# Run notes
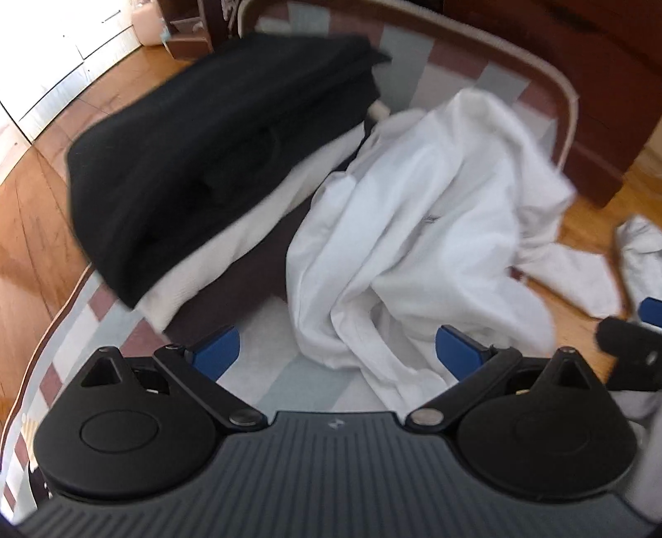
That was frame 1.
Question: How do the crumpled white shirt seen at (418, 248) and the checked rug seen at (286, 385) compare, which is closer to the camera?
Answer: crumpled white shirt

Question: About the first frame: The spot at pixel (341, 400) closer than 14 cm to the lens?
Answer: Nope

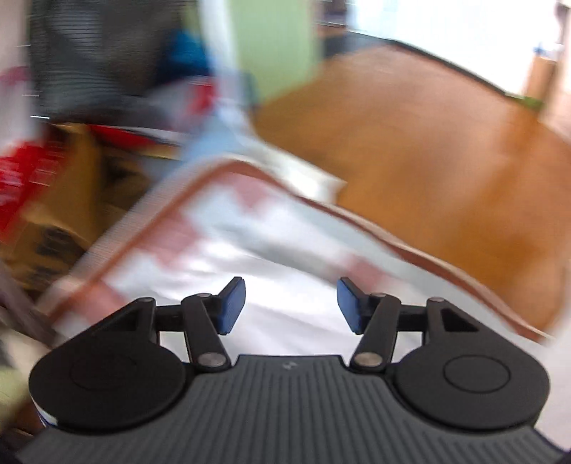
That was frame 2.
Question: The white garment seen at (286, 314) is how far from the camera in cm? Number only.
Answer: 31.3

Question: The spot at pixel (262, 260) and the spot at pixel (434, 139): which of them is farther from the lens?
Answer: spot at pixel (434, 139)

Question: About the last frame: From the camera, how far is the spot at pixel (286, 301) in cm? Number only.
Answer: 32.4

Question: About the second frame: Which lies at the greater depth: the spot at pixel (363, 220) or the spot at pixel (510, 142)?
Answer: spot at pixel (510, 142)

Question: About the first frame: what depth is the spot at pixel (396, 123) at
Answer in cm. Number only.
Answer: 33.1

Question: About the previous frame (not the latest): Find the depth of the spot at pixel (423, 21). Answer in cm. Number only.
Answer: 21.6

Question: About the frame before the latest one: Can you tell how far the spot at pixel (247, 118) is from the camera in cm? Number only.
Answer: 22.0

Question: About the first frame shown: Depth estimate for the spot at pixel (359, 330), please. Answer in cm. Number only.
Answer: 28.1

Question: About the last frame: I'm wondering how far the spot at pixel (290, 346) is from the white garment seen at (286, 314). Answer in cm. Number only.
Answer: 4.1

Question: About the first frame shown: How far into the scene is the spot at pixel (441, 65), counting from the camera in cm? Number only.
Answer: 26.2

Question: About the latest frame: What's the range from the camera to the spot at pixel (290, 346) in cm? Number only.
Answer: 28.8

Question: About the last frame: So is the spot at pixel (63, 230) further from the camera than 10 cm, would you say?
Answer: Yep

